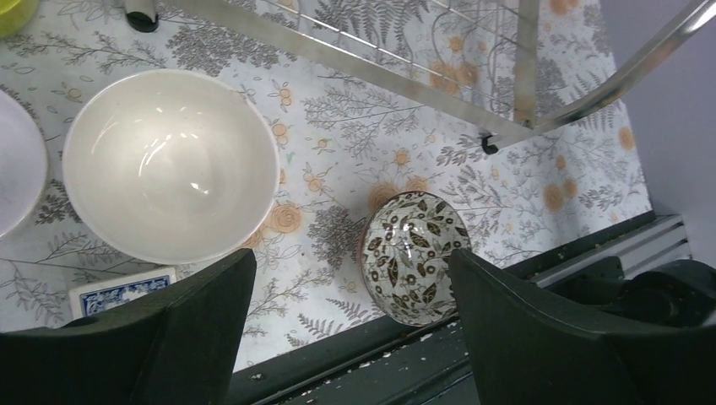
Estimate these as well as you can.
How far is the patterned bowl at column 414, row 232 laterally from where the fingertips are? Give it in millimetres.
right by 57
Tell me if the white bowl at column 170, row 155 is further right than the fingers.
No.
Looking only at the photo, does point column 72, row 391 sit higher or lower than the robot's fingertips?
Lower.
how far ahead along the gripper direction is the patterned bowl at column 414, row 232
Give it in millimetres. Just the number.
134
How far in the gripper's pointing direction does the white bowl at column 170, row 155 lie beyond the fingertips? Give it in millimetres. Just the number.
114
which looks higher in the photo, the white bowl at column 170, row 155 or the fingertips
The white bowl at column 170, row 155.
